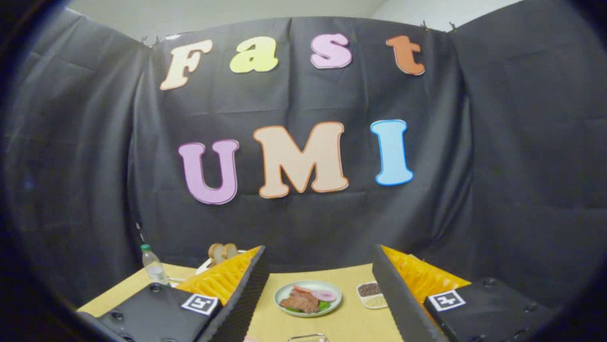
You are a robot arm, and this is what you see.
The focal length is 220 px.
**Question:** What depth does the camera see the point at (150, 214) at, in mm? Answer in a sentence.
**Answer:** In camera coordinates, the point at (150, 214) has a depth of 864 mm.

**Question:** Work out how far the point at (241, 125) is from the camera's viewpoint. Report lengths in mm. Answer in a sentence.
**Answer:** The distance between the lens and the point at (241, 125) is 860 mm.

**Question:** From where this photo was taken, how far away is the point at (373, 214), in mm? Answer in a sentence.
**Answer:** The estimated depth of the point at (373, 214) from the camera is 834 mm.

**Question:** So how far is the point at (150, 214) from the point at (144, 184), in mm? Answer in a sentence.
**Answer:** The point at (144, 184) lies at a distance from the point at (150, 214) of about 170 mm.

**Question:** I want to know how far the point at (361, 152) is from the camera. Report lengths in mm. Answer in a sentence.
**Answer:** Looking through the camera, the point at (361, 152) is about 841 mm away.

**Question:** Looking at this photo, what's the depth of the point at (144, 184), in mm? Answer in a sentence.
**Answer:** The camera depth at the point at (144, 184) is 859 mm.

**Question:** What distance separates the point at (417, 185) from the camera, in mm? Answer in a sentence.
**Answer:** Relative to the camera, the point at (417, 185) sits at a depth of 810 mm.

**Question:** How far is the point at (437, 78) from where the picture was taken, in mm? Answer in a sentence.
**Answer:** The camera depth at the point at (437, 78) is 792 mm.

